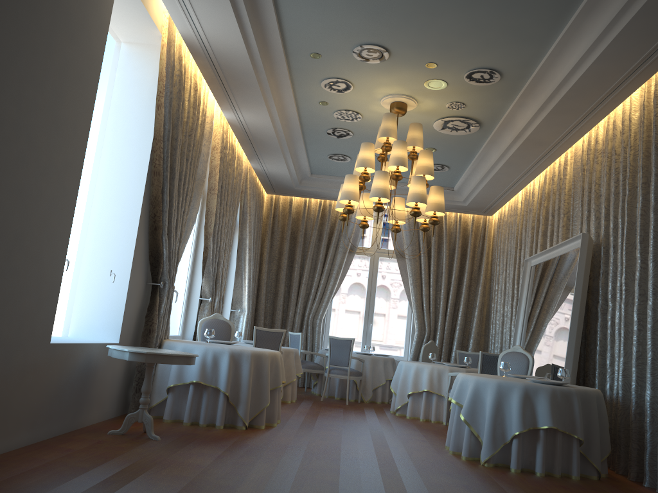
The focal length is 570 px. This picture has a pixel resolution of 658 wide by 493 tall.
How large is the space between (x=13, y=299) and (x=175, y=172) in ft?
9.24

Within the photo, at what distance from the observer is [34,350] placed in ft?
14.0

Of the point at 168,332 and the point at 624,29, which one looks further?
the point at 168,332

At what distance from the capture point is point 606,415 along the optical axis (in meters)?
5.74

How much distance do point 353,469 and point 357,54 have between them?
4.47 metres

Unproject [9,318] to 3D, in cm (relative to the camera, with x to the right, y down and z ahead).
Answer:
(-219, 50, 391)

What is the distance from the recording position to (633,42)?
530cm

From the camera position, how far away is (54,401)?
4649mm

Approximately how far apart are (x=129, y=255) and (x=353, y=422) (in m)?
3.63

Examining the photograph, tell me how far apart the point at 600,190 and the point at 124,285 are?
5.83m

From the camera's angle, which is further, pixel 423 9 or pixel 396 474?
pixel 423 9

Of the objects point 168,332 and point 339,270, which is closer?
point 168,332

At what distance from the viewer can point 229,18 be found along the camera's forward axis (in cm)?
567

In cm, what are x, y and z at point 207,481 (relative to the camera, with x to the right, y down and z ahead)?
(-83, 159, 387)

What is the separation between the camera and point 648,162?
6.05 metres

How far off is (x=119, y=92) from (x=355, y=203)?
3072 mm

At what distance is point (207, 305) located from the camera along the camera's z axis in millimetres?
8772

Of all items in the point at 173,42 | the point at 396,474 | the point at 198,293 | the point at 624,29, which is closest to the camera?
the point at 396,474

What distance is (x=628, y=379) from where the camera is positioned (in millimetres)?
5985

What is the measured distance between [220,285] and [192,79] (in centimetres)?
334

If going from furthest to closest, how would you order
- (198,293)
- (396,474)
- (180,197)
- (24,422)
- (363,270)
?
1. (363,270)
2. (198,293)
3. (180,197)
4. (396,474)
5. (24,422)

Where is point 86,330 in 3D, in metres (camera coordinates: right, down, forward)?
(-2.50, 0.86, 5.86)

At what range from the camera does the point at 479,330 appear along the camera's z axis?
11.9 m
